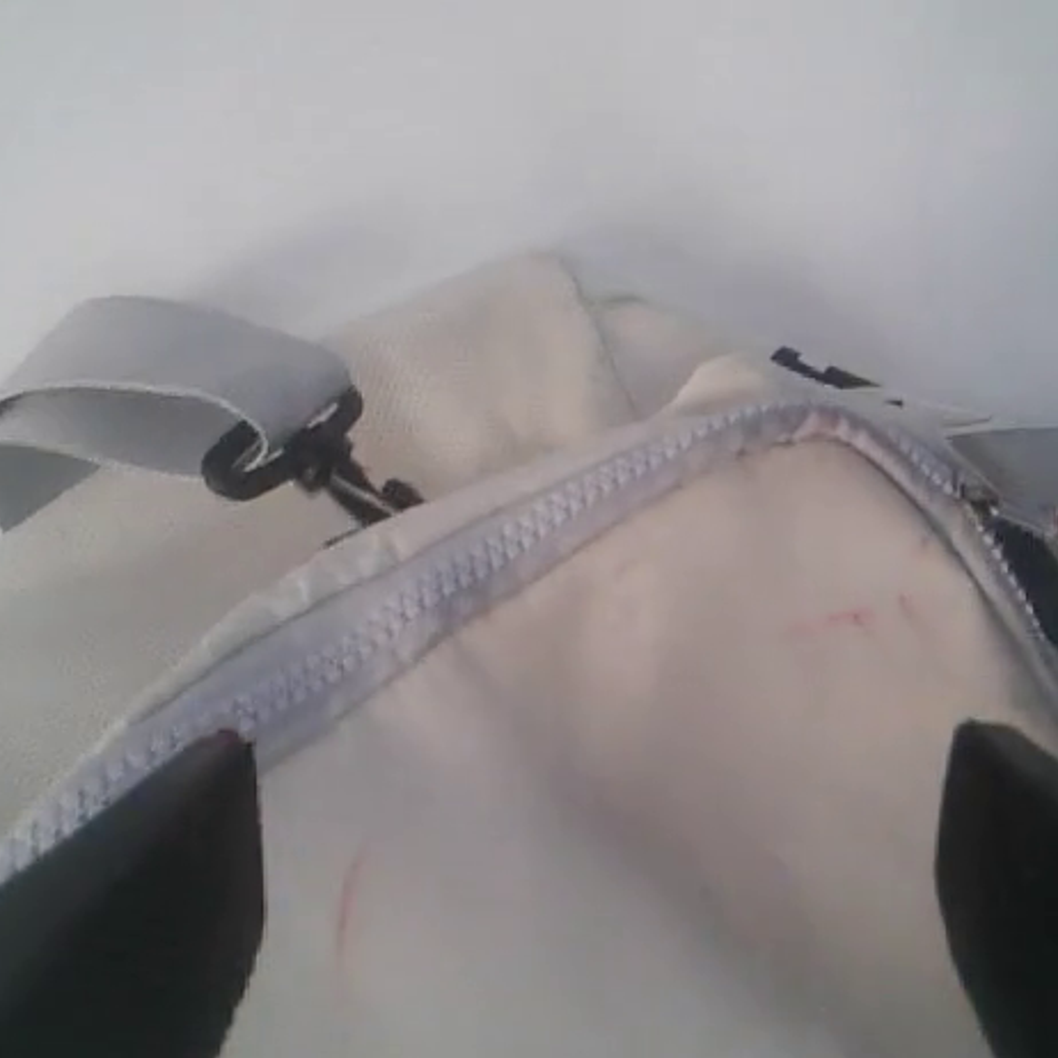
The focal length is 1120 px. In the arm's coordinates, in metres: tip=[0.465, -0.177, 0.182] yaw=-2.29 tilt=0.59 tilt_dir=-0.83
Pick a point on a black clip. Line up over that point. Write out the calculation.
Black clip: pixel (289, 461)
Going straight down, the gripper lands at: (547, 782)
Offset right in the picture: about -0.059 m
Offset up in the picture: about 0.072 m
Picture right, in the arm's axes = (cos(yaw), sin(yaw)) = (cos(-2.29), sin(-2.29)) = (-0.659, -0.752)
Picture up, in the arm's axes = (-sin(yaw), cos(yaw)) = (0.752, -0.659)
Move = offset right * picture right + offset up * picture up = -0.059 * (-0.659, -0.752) + 0.072 * (0.752, -0.659) = (0.093, -0.003) m
Goal = tip + move = (0.465, -0.177) + (0.093, -0.003) = (0.558, -0.180) m
Distance to move = sqrt(0.093^2 + (-0.003)^2) = 0.093 m
Lined up before moving (within 0.02 m)? 0.093 >= 0.02, so no
